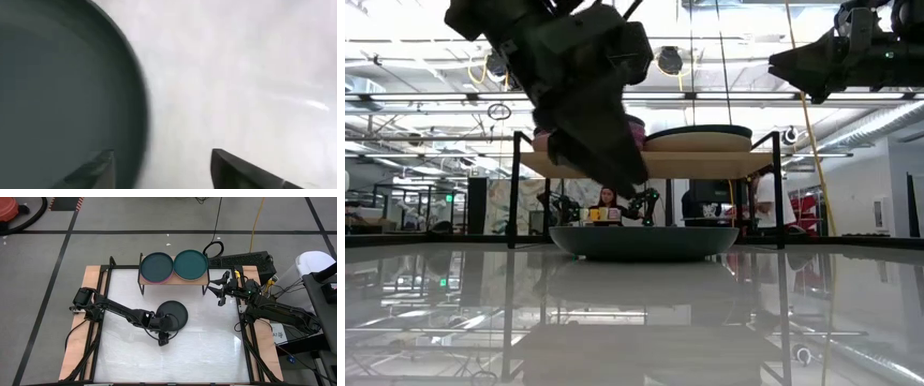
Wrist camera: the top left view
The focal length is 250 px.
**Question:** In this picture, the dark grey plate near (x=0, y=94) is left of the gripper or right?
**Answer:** Left.

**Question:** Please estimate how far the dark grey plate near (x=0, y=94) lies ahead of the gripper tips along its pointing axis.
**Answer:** Approx. 0.054 m.

